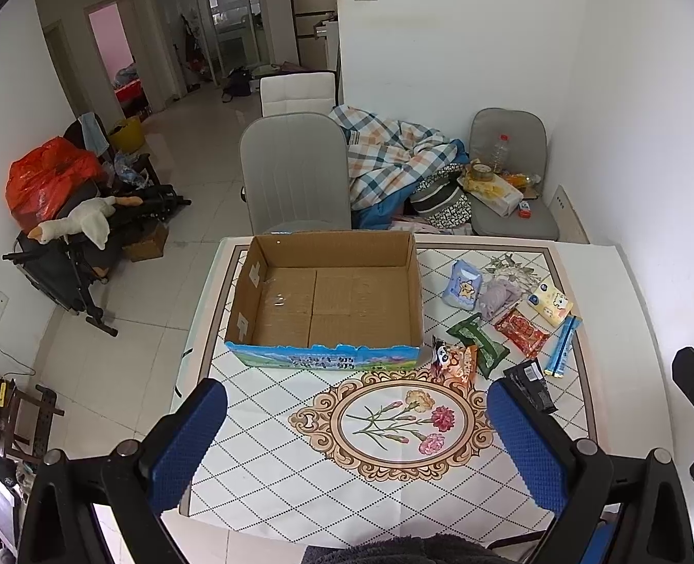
[request] Which of the spot at (220, 482) and the grey chair at (295, 172) is at the greater distance from the camera? If something is missing from the image, reply "NOT_FOUND".
[reply] grey chair at (295, 172)
[request] Find a plastic bottle and give the pixel. If something is missing from the image, reply "NOT_FOUND".
[reply] (501, 151)
[request] Distance between the spot at (419, 469) and the spot at (616, 305) please
I need it in mm. Just the number.
[reply] 637
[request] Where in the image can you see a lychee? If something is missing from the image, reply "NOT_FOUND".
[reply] NOT_FOUND
